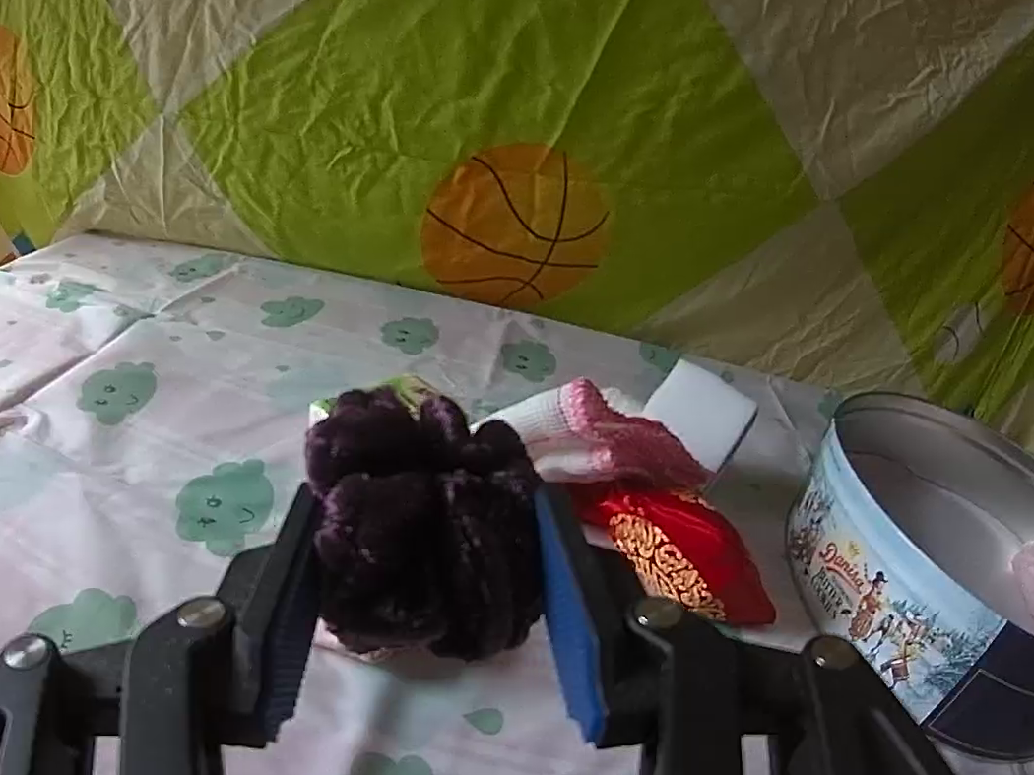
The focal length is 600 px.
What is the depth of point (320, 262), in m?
0.53
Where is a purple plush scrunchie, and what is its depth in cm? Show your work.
Location: (427, 538)
Edges: (319, 528), (535, 520)
Size in the image = √((535 − 319)² + (528 − 520)²) = 216 px
True size ≈ 3.9 cm
Distance = focal length × true size / size in the image = 600 × 3.9 / 216 = 10.8 cm
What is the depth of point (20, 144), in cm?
51.3
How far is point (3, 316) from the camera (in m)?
0.38
